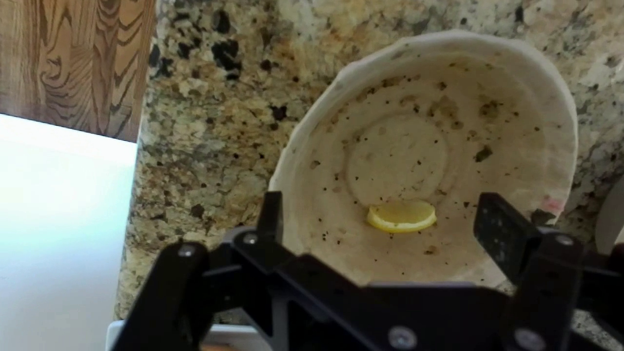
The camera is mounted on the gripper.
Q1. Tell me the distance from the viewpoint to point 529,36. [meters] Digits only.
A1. 0.26

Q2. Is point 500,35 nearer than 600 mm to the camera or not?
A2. Yes.

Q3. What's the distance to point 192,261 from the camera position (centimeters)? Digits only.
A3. 10

